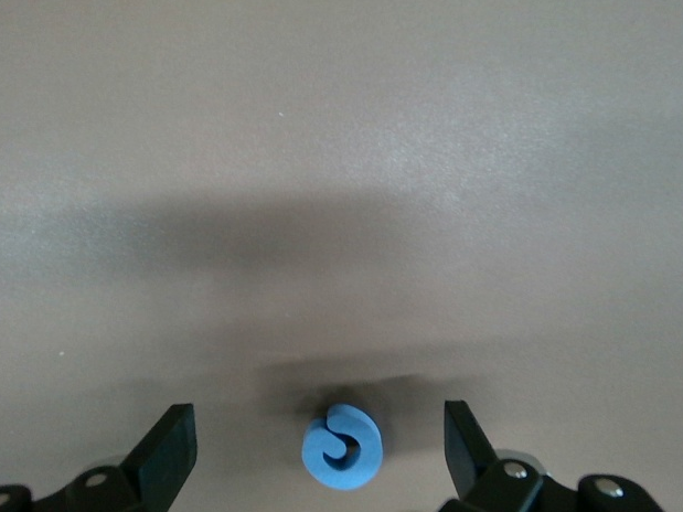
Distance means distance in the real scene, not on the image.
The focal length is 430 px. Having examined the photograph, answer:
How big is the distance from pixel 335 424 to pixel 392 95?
0.419 feet

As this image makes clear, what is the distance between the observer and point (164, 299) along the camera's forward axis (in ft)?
0.559

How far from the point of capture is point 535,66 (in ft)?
0.506

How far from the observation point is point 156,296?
0.559 feet

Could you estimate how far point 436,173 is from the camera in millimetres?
160

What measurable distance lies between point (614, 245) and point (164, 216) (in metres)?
0.174

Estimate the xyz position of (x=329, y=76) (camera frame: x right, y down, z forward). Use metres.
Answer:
(-0.004, -0.066, 0.157)

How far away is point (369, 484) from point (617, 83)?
0.185m

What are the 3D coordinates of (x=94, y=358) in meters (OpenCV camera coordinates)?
(-0.101, 0.042, 0.174)

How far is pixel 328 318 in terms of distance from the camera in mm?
169

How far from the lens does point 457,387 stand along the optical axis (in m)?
0.171

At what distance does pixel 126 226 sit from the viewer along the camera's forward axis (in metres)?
0.167

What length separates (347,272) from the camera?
16.6 cm

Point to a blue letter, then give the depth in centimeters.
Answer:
(342, 447), 16.9 centimeters

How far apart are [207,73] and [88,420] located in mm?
149
